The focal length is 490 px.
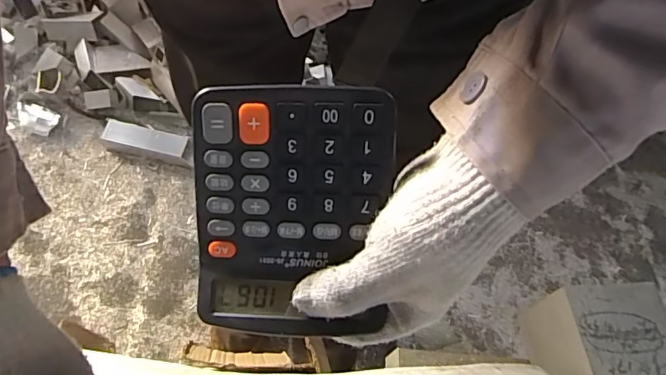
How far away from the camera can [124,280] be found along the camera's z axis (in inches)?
38.44

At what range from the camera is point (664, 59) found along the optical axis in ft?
0.74

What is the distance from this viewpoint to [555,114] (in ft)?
0.81

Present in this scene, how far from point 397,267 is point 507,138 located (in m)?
0.08

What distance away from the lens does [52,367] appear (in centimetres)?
20.8

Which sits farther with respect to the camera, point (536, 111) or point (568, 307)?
point (568, 307)

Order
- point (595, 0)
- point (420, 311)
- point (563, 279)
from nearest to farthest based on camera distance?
1. point (595, 0)
2. point (420, 311)
3. point (563, 279)

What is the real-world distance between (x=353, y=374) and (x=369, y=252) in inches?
10.21

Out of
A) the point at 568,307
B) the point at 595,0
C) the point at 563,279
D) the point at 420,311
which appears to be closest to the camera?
the point at 595,0

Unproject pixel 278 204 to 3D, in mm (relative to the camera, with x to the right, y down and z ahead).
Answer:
(-33, 10, 294)

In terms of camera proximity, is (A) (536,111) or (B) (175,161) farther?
(B) (175,161)

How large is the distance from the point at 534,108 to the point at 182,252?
896mm

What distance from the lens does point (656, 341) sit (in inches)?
18.78

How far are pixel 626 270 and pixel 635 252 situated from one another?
67 millimetres

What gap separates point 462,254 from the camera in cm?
25.3

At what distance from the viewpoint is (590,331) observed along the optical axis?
0.48 metres

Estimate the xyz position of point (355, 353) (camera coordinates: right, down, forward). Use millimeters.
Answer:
(43, 328, 958)

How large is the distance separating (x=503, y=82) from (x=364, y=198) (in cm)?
9.4

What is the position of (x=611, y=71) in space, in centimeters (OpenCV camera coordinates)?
(12.3, -5.0, 23.4)

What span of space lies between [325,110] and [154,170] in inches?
36.61

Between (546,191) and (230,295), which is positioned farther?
(230,295)

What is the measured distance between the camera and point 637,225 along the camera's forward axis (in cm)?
117.0

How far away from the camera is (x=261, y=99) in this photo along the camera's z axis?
0.28 m
